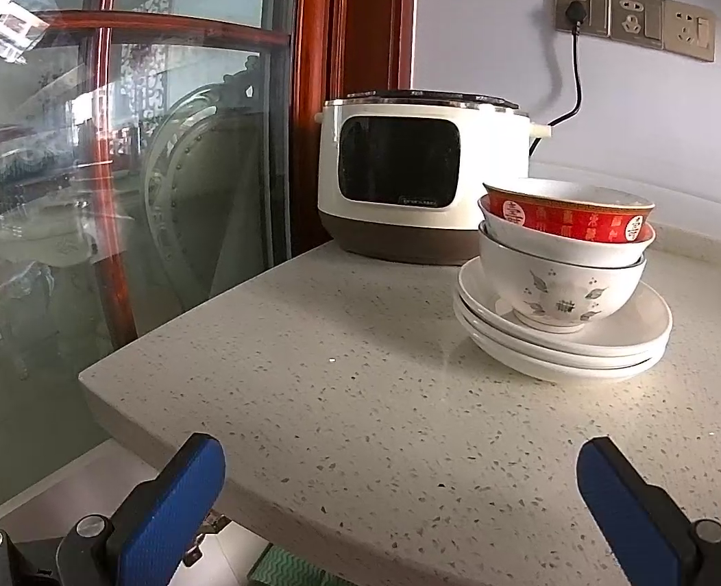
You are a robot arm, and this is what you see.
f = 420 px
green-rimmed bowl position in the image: Not in the image.
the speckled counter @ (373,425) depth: 0.188m.
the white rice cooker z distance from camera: 0.361m.
